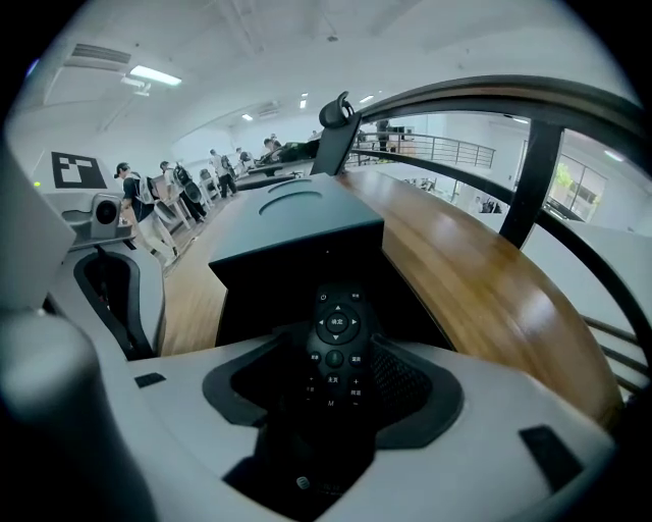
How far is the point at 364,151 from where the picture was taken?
0.775 m

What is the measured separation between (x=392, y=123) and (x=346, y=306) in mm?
6043

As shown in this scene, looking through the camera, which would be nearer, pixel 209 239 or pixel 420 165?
pixel 209 239

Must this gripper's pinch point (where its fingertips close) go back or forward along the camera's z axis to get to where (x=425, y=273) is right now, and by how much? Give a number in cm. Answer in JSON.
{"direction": "forward", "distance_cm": 4.2}

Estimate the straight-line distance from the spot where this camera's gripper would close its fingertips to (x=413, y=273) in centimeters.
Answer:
11.6

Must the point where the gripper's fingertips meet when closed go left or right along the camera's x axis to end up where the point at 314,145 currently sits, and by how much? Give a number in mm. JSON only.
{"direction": "left", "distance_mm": 108}

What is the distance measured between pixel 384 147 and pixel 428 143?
1.403m

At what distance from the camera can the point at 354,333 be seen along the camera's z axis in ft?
0.315

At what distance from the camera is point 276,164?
1.442 m

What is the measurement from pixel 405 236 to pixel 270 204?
193 millimetres

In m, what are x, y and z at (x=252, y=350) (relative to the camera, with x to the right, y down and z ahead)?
(-0.034, 0.041, 0.061)

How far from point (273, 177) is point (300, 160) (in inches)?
35.62

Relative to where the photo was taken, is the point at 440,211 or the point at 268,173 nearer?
the point at 440,211

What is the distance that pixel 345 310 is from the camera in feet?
0.342

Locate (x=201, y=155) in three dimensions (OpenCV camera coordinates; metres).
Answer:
(-4.613, -3.904, 4.057)

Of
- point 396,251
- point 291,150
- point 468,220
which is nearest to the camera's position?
point 396,251

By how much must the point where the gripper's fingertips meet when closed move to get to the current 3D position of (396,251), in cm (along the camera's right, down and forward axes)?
(9.4, -6.6, 7.7)

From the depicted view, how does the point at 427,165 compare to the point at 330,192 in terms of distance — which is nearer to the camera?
the point at 330,192

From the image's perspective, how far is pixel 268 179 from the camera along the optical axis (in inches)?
21.14

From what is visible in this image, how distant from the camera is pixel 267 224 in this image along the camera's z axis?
0.147m

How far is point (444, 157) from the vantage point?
3.674 meters

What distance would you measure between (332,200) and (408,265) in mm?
112

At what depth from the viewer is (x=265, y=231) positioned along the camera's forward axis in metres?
0.136

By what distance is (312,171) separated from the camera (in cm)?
100.6

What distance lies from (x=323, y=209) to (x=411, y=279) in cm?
11.5

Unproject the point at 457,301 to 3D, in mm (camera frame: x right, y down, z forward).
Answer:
(122, 37, 117)

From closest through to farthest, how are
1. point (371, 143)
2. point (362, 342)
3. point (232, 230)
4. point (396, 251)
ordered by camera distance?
point (362, 342), point (232, 230), point (396, 251), point (371, 143)
